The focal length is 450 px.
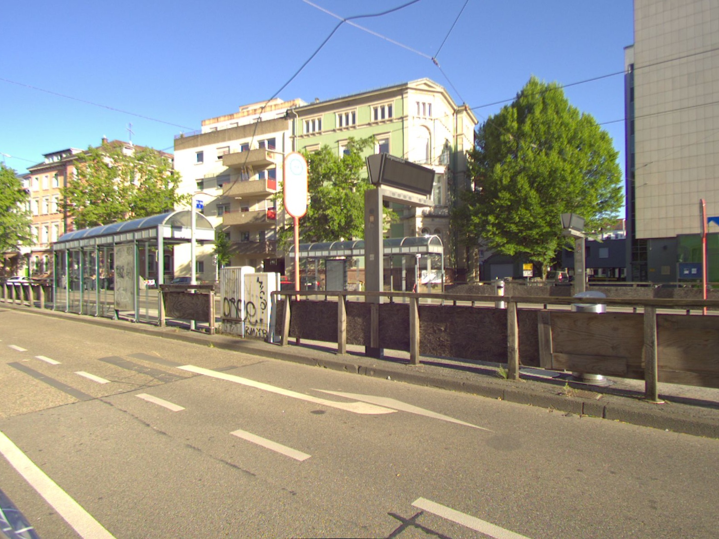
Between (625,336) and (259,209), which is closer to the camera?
(625,336)

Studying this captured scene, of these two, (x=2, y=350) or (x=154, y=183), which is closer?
(x=2, y=350)

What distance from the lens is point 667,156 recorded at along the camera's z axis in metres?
33.4

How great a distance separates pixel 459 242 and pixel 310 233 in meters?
11.6

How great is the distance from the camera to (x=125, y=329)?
11420 millimetres

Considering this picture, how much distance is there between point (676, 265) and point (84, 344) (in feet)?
123

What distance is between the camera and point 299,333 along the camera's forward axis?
8.13m

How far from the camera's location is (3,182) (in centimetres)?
5394

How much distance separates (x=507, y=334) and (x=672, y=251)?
34756mm

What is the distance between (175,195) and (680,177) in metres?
44.7

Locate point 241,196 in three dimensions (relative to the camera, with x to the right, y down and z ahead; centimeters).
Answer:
(-1106, -669, 4177)

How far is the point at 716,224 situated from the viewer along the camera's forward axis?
3158cm

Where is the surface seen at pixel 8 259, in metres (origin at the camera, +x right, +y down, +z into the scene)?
(-49.59, -1.41, 61.50)

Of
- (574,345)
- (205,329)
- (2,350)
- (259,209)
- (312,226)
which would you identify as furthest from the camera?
(259,209)

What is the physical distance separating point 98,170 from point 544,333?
45.5 metres

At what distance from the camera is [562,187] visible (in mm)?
28941

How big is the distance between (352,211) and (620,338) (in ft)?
83.9

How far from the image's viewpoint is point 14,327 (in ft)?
42.6

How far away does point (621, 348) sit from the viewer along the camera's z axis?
4.89 m

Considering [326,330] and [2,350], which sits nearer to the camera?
[326,330]

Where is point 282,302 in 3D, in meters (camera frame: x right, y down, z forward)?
(-1.47, 0.62, 8.52)

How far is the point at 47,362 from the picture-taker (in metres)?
7.49

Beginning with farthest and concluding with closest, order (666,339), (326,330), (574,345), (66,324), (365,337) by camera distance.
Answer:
(66,324)
(326,330)
(365,337)
(574,345)
(666,339)
